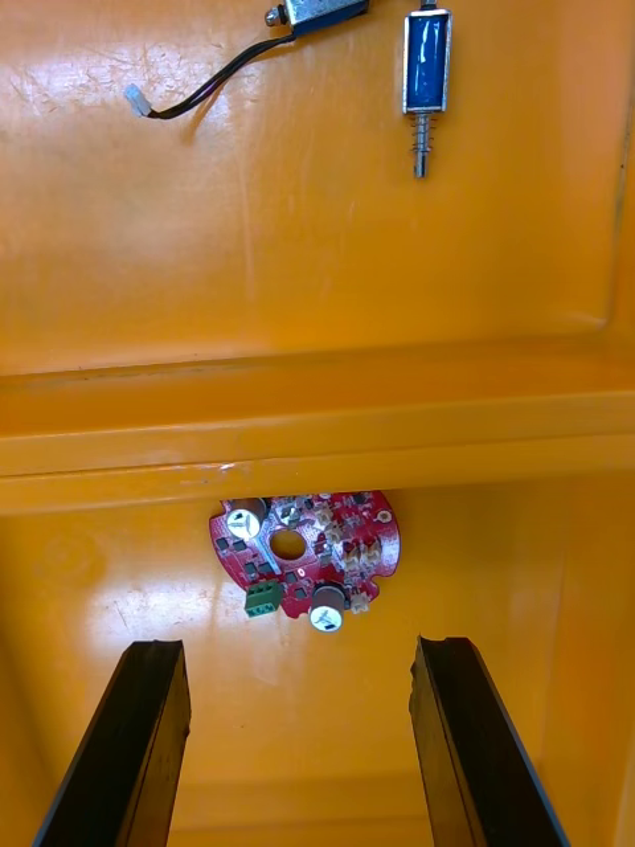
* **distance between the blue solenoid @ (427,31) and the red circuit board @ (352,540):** 20 cm
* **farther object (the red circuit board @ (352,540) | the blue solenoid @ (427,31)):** The red circuit board
